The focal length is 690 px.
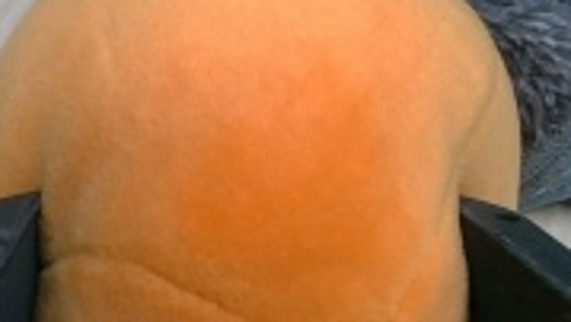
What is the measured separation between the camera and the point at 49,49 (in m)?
0.089

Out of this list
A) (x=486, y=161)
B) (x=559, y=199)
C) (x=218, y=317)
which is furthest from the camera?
(x=559, y=199)

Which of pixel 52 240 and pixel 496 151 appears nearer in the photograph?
pixel 52 240

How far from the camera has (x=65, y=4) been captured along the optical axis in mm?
91

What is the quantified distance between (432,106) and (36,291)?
5.3cm

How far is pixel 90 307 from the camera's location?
7.7cm

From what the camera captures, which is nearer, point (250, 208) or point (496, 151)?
point (250, 208)

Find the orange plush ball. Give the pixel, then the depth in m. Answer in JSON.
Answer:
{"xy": [218, 231], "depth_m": 0.075}

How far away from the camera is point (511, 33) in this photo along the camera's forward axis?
18.6 centimetres

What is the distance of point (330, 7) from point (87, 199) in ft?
0.122

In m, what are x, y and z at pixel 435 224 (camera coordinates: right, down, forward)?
(0.017, 0.008, 0.084)

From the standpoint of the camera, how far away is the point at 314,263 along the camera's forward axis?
0.249 feet

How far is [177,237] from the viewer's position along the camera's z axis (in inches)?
2.98

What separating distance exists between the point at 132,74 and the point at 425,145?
36mm

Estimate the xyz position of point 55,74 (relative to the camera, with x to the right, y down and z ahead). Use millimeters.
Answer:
(-30, -11, 87)

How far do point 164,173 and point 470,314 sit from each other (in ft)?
0.137

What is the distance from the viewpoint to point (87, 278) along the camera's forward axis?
0.257 feet

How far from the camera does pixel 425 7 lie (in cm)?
9.4
